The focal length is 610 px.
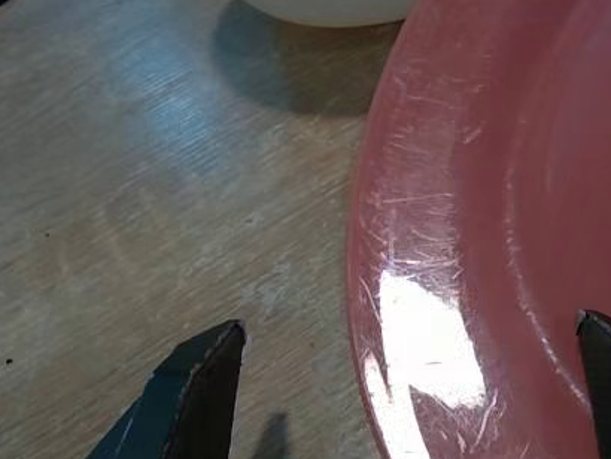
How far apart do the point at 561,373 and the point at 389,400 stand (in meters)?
0.031

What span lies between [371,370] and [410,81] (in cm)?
6.6

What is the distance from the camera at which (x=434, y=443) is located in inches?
3.72

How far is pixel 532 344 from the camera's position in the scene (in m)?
0.106

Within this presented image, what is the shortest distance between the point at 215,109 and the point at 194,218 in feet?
0.146

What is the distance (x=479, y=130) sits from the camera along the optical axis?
0.424ft

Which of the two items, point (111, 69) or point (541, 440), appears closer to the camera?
point (541, 440)

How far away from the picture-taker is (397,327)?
10.8 centimetres

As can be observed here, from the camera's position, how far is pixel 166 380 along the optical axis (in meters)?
0.086

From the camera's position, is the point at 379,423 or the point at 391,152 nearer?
the point at 379,423

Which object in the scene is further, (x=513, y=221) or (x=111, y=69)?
(x=111, y=69)

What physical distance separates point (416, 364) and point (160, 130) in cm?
12.0

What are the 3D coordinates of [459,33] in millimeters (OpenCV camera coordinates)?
(34, -44, 138)

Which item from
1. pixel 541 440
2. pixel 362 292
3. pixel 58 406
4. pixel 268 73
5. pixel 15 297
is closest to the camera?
pixel 541 440

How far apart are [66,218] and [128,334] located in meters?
0.051

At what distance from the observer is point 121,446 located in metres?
0.076

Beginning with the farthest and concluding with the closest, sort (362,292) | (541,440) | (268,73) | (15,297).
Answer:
(268,73) > (15,297) > (362,292) > (541,440)

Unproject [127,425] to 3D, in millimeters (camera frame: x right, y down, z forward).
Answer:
(-22, 25, 79)

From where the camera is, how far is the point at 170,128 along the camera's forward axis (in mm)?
191

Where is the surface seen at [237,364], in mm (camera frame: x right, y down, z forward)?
(-12, 24, 109)

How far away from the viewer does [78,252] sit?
167mm

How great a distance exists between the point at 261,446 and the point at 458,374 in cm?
3.9

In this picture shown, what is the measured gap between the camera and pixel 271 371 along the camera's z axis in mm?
123
